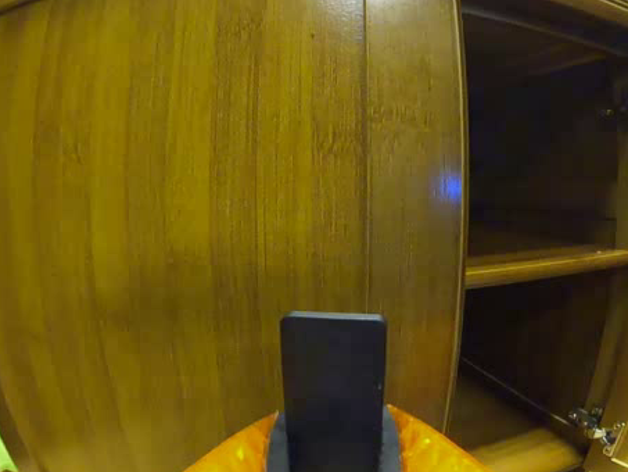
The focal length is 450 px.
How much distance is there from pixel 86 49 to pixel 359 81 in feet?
0.41

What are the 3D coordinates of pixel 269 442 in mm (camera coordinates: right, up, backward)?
(-13, -65, -111)

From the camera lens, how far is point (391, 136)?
15.7 centimetres

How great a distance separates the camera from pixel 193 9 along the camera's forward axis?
15.9cm

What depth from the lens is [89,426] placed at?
202 millimetres

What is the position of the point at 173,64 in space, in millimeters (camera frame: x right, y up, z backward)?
(-58, 79, -164)

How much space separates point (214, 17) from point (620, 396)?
49.8cm

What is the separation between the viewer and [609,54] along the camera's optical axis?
32.3 centimetres

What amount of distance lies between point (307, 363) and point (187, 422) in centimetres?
11.8

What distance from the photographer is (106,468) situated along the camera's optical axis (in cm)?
20.8

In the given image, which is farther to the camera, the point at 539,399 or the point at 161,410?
the point at 539,399

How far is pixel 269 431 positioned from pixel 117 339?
4.09 inches

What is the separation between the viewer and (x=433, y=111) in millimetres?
152

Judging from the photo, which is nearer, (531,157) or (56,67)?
(56,67)

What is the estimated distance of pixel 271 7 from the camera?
0.16m

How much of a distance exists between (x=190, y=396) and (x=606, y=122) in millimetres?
455

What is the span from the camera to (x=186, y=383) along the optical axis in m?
0.19

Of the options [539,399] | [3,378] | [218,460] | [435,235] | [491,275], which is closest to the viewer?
[218,460]

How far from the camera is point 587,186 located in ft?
1.34

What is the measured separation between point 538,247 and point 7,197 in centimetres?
41.2

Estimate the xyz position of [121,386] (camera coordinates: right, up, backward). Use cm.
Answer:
(-9.4, -8.4, -19.2)

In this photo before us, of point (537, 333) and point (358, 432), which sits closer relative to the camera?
point (358, 432)

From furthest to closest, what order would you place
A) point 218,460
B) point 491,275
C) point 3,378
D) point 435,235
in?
point 491,275
point 3,378
point 435,235
point 218,460
